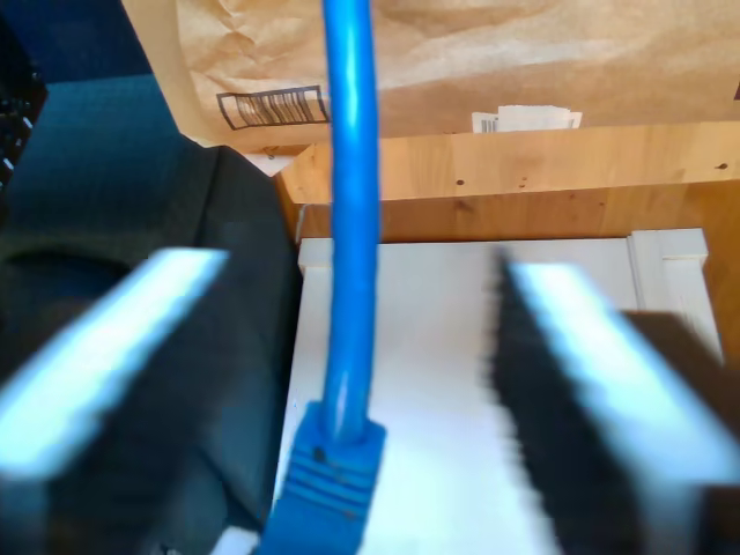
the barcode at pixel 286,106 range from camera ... 472 millimeters
